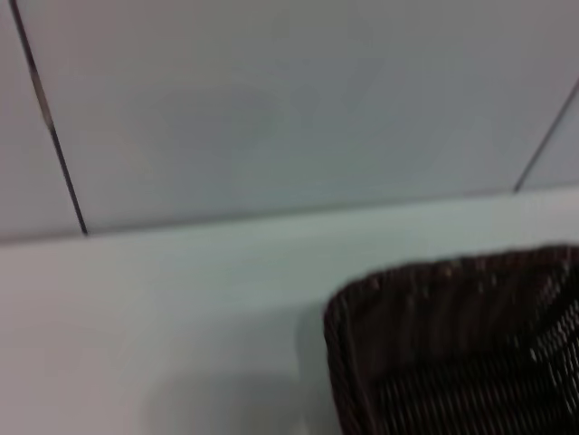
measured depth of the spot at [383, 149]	47 cm.
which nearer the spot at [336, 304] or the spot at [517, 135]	The spot at [336, 304].
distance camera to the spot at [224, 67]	37 cm.
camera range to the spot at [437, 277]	35 cm.
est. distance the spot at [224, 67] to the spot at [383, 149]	16 cm.
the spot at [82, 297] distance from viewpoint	44 cm.
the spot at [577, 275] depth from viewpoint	38 cm.
